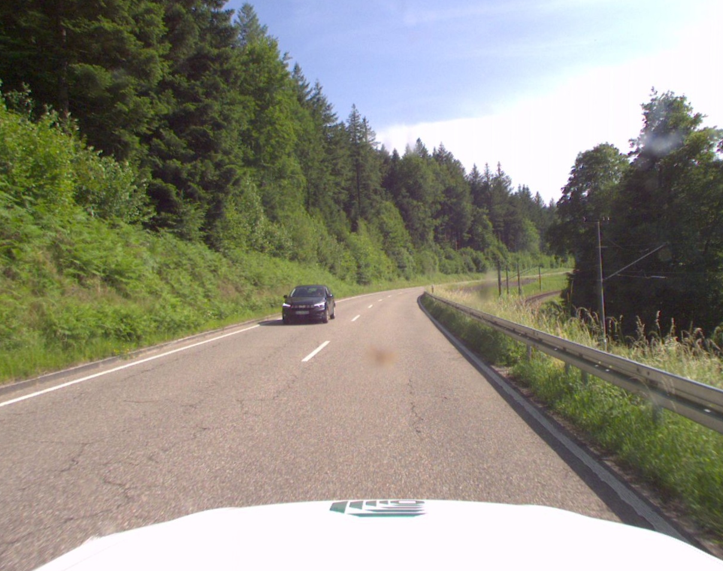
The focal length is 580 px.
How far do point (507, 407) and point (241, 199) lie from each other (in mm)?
30954

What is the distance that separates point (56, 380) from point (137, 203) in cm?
1229

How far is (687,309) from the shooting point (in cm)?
5678

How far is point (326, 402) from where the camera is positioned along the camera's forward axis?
7564 millimetres

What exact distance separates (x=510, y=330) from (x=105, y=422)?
7.57 metres

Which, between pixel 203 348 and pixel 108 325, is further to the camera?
pixel 203 348

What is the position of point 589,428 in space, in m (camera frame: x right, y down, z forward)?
(2.25, 1.40, 5.72)

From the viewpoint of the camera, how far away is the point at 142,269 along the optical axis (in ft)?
57.6

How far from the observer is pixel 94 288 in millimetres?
14911

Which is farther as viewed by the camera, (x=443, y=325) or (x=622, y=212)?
(x=622, y=212)

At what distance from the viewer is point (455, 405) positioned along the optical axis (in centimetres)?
730

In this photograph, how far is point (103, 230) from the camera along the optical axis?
17.3m

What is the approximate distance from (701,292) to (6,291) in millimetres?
62157

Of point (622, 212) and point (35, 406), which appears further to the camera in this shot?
point (622, 212)

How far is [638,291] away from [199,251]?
46.3 m

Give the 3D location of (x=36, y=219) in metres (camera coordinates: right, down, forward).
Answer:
(-7.72, -1.53, 13.89)

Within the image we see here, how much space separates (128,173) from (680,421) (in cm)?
2039

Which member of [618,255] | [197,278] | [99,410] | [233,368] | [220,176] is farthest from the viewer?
[618,255]

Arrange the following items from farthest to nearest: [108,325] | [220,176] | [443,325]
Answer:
[220,176], [443,325], [108,325]

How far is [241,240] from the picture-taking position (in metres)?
35.5

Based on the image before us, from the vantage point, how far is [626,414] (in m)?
5.60

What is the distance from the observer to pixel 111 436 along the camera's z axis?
19.8 ft

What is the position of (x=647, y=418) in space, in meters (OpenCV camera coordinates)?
(2.62, 1.20, 5.30)
